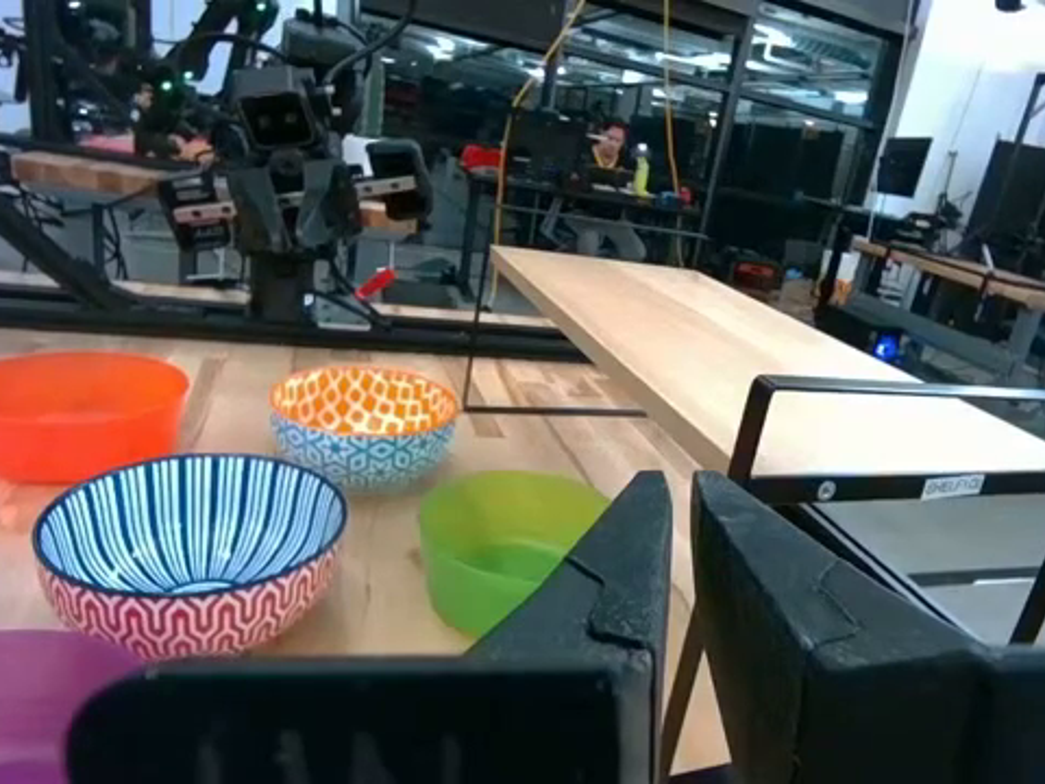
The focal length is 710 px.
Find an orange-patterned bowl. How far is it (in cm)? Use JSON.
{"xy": [360, 417], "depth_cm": 51.2}
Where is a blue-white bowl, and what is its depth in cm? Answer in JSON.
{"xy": [186, 543], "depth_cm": 33.4}
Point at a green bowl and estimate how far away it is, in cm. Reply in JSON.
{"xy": [506, 519], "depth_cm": 42.3}
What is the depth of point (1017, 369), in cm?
317.7
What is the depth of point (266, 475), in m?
0.356
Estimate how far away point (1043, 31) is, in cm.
444.0
